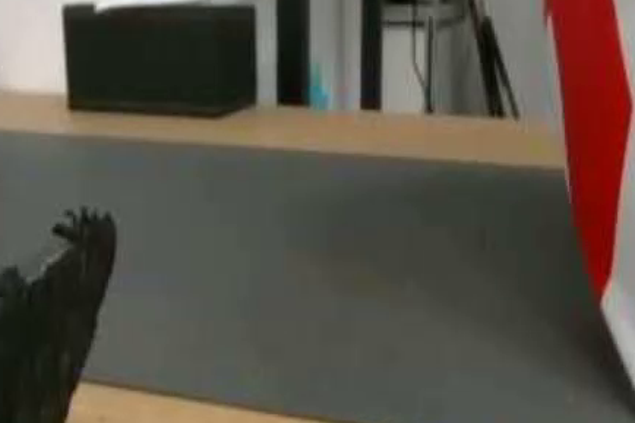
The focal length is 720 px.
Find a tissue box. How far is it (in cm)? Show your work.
Pixel: (136, 57)
Edges: (66, 60), (255, 60)
Span in pixels = 255 - 66 = 189 px
True span ≈ 22.5 cm
Distance from the camera = focal length × true span / span in pixels = 720 × 22.5 / 189 = 85.7 cm
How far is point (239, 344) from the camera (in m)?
0.329
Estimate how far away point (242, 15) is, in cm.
86.8
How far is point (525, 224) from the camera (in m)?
0.481
